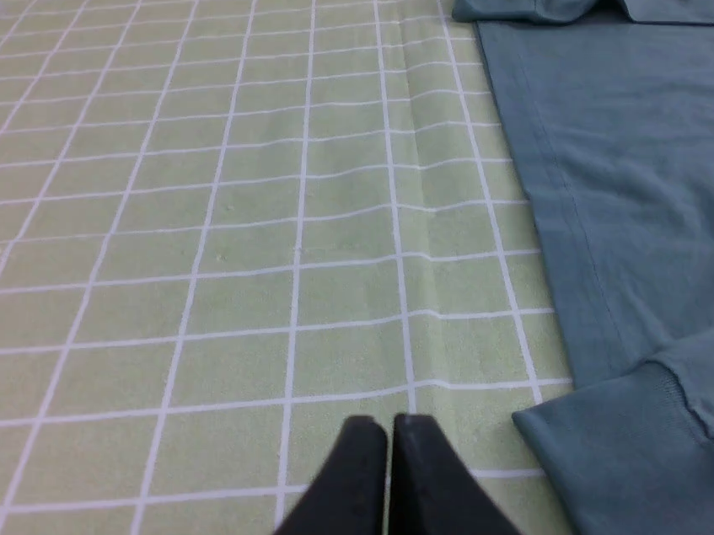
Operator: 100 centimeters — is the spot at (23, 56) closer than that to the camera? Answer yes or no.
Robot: yes
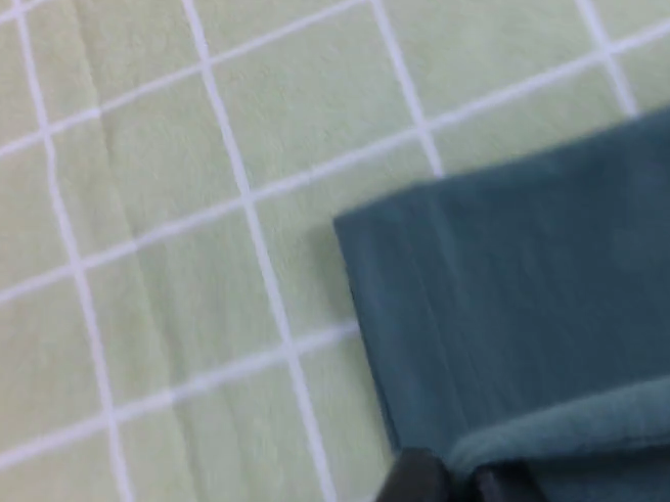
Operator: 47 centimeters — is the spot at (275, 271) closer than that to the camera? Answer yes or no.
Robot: yes
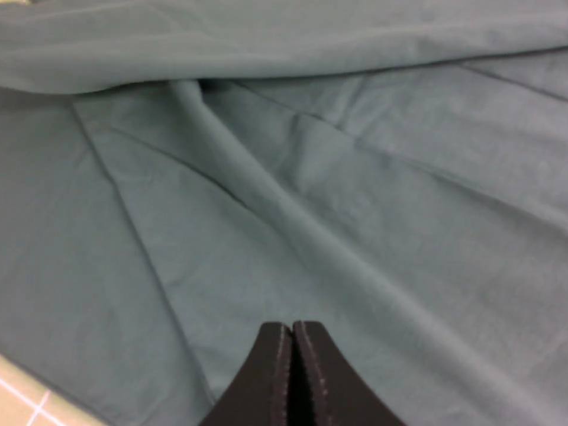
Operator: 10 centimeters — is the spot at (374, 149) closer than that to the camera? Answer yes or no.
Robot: no
